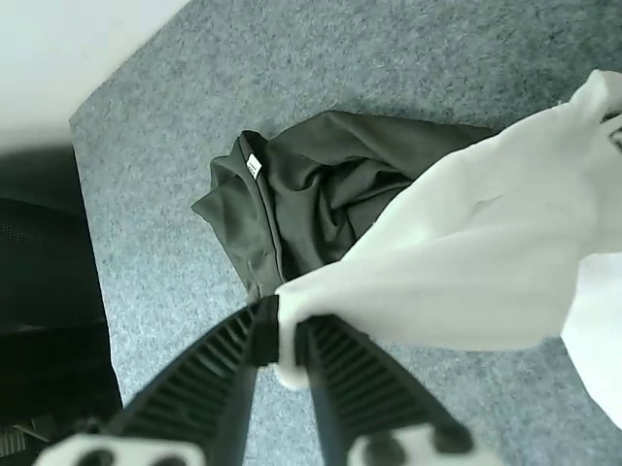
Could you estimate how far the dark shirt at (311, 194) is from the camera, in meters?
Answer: Around 0.313 m.
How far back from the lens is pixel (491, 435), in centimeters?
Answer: Around 28.3 cm.
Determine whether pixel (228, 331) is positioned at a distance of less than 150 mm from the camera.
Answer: Yes.
